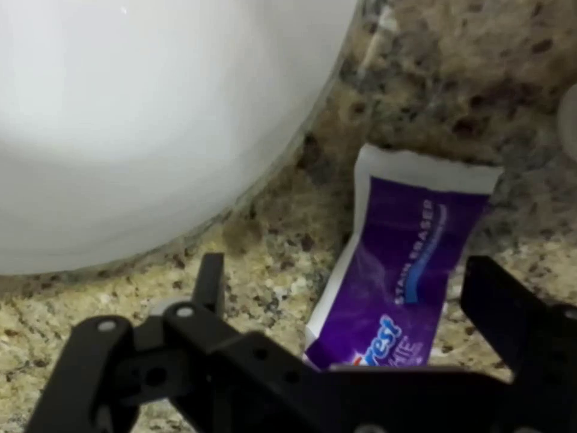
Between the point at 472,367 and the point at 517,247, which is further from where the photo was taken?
the point at 472,367

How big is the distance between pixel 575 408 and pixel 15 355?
0.235 metres

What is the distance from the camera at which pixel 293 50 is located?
13.6cm

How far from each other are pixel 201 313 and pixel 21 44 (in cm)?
10.6

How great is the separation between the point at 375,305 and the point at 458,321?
6.2cm

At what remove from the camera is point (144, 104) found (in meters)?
0.150

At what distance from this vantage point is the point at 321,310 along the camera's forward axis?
173 millimetres

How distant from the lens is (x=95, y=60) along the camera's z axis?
142mm

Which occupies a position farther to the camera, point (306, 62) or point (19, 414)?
point (19, 414)

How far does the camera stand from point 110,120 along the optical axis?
6.02 inches

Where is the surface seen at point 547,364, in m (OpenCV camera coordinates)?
(0.052, 0.030, 0.092)

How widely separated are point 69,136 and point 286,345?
129mm

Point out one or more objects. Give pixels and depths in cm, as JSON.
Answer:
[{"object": "purple toothpaste", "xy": [404, 258], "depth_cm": 14.9}]

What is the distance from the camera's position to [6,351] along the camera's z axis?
215 mm

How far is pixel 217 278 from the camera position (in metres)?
0.135

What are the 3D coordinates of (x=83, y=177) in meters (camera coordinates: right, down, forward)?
(-0.079, -0.015, 0.166)

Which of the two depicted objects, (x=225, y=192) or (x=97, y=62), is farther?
(x=225, y=192)

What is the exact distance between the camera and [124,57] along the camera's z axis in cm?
14.1
